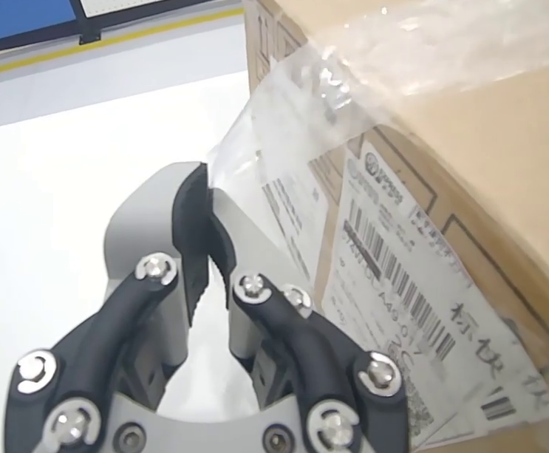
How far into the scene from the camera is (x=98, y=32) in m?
2.083

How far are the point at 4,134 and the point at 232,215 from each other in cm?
40.0

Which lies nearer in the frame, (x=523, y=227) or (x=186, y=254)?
(x=523, y=227)

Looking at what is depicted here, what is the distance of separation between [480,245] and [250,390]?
165 mm

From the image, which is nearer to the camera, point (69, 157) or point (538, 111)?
point (538, 111)

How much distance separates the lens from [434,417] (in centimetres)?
12.6

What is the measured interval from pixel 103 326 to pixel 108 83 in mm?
2027

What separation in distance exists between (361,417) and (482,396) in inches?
1.75

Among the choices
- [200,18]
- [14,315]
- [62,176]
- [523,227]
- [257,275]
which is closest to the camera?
[523,227]

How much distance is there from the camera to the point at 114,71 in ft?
5.916

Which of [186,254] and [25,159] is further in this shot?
[25,159]

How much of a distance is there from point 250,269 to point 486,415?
6.9 centimetres

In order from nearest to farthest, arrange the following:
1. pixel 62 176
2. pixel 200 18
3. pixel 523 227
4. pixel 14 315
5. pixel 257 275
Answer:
pixel 523 227, pixel 257 275, pixel 14 315, pixel 62 176, pixel 200 18

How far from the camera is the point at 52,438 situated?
2.06 inches

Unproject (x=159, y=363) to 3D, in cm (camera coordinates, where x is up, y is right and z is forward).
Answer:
(-3.7, -3.0, 9.3)

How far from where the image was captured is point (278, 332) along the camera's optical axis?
83mm

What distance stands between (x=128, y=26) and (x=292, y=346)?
104.57 inches

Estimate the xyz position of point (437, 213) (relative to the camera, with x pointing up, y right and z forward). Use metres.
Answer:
(0.003, 0.038, 0.091)

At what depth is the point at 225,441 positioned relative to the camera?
6.1 centimetres

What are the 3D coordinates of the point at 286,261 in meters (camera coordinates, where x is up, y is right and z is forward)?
(-0.010, 0.003, 0.103)

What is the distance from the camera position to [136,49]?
6.410 feet

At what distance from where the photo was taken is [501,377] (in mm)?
89

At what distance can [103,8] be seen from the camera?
1.987 m
